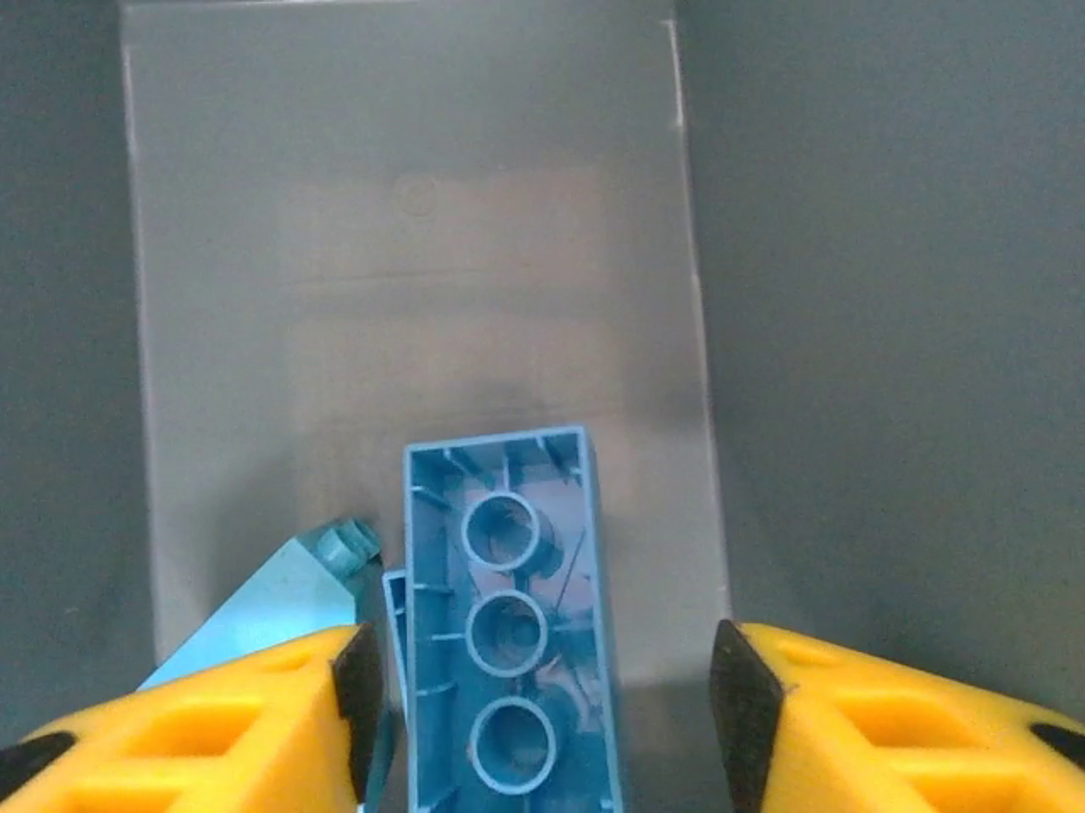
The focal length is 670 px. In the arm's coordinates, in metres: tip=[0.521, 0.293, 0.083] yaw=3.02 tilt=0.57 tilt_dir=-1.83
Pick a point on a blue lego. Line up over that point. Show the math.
Blue lego: at (521, 741)
Where the gripper would land: (534, 625)
Gap right in the picture ≈ -0.003 m
Gap up in the picture ≈ -0.017 m
Picture right, in the arm's axes = (cos(yaw), sin(yaw)) = (cos(3.02), sin(3.02)) = (-0.993, 0.121)
Picture up, in the arm's axes = (-sin(yaw), cos(yaw)) = (-0.121, -0.993)
Move = gap right · picture right + gap up · picture up = -0.003 · (-0.993, 0.121) + (-0.017) · (-0.121, -0.993) = (0.005, 0.017) m
Target = tip + move = (0.521, 0.293) + (0.005, 0.017) = (0.526, 0.310) m
Distance to move = √(0.005² + 0.017²) = 0.018 m
Lined up before moving (within 0.02 m)? 0.018 < 0.02, so yes
